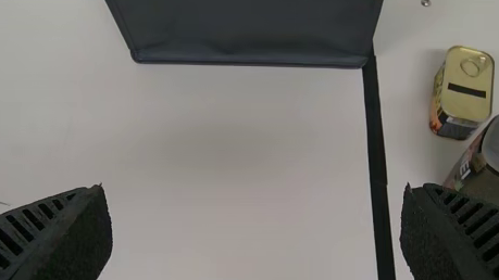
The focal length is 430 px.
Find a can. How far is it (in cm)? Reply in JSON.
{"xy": [463, 83], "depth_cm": 48.0}
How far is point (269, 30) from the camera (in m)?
0.496
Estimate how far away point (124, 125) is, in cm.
50.5
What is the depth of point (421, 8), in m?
0.592
